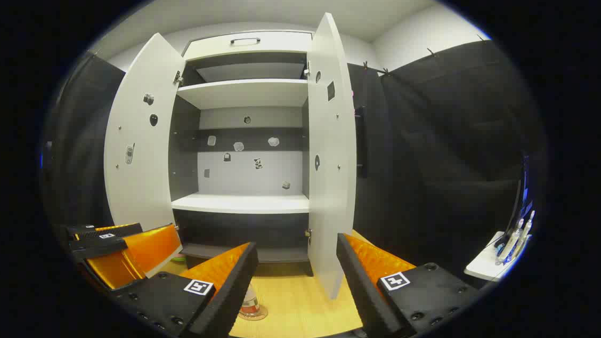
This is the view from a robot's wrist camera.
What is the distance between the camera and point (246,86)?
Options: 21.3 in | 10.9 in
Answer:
21.3 in
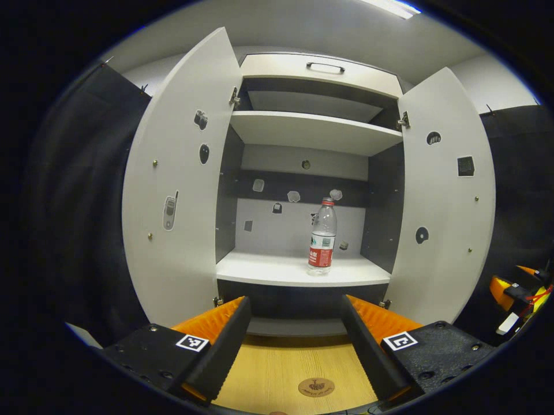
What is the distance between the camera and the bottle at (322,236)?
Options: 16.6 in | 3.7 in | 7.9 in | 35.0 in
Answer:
16.6 in
